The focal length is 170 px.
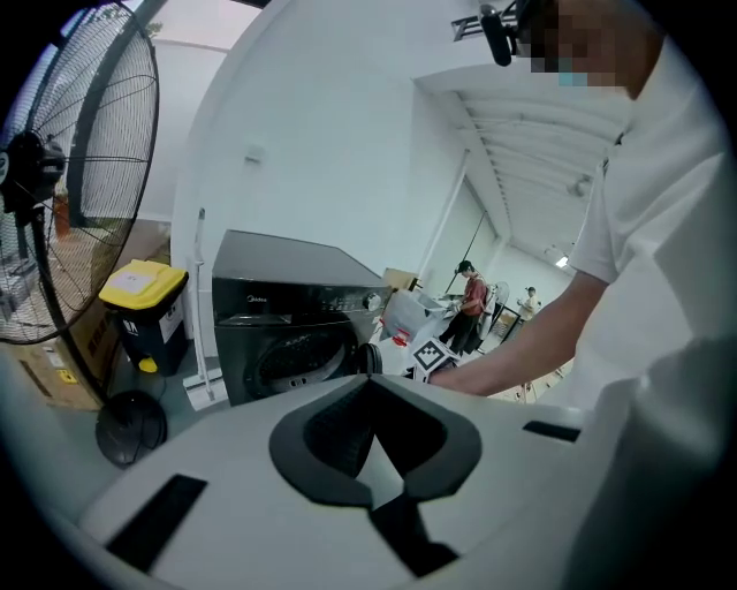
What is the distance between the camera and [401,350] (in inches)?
46.19

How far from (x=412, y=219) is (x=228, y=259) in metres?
1.630

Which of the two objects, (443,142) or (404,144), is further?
(443,142)

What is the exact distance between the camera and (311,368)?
73.2 centimetres

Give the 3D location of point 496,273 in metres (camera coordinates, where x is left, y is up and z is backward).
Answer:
(-3.669, 0.579, -4.267)

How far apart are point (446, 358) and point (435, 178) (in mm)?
1869

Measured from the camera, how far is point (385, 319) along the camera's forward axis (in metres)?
2.045

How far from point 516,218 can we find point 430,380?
439.0cm

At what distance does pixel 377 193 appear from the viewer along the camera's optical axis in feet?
4.108

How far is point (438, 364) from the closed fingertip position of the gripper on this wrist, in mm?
263

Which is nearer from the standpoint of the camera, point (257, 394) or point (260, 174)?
point (257, 394)

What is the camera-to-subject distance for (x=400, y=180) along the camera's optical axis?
1308 mm

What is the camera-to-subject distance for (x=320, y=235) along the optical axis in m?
1.175

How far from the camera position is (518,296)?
3845mm

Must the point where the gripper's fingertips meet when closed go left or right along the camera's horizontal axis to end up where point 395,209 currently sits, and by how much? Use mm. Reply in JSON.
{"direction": "right", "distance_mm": 237}

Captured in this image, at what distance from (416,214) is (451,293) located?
2555mm

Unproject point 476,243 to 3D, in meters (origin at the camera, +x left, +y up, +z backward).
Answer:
(-2.274, 1.058, -3.233)

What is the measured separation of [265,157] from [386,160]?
2.833 ft

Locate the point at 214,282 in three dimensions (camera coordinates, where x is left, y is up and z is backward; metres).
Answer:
(0.337, 0.024, -0.309)

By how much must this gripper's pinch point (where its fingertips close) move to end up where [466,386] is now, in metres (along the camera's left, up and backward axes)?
(-0.177, -0.120, -0.167)

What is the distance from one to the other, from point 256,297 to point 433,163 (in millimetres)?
1883

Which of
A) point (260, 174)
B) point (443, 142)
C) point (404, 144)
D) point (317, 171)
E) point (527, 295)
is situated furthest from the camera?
point (527, 295)

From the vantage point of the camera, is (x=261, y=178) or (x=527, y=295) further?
(x=527, y=295)

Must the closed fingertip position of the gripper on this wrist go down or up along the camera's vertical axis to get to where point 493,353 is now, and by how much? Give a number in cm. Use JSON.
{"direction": "down", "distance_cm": 5.9}

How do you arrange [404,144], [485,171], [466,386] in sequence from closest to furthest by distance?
1. [466,386]
2. [404,144]
3. [485,171]

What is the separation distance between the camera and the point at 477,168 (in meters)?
1.825

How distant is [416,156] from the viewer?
125.8 centimetres
